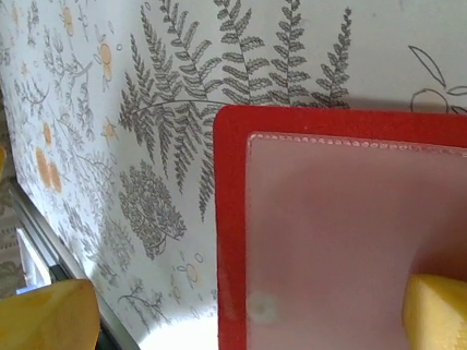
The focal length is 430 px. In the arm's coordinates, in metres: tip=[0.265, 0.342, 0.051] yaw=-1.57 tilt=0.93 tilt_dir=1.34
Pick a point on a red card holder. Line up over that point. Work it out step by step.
Red card holder: pixel (342, 202)
Going straight down, the gripper lands at: (329, 259)
Gap right in the picture ~ 0.002 m
Gap up in the picture ~ 0.017 m
Picture right, in the arm's axes = (cos(yaw), sin(yaw)) = (cos(-1.57), sin(-1.57)) = (0.001, -1.000)
Picture up, in the arm's axes = (-sin(yaw), cos(yaw)) = (1.000, 0.001)
Move = gap right * picture right + gap up * picture up = 0.002 * (0.001, -1.000) + 0.017 * (1.000, 0.001) = (0.017, -0.002) m
Target = tip + move = (0.265, 0.342) + (0.017, -0.002) = (0.282, 0.340) m
Distance to move = sqrt(0.017**2 + (-0.002)**2) = 0.017 m
Lined up already (within 0.02 m)? 0.017 < 0.02, so yes
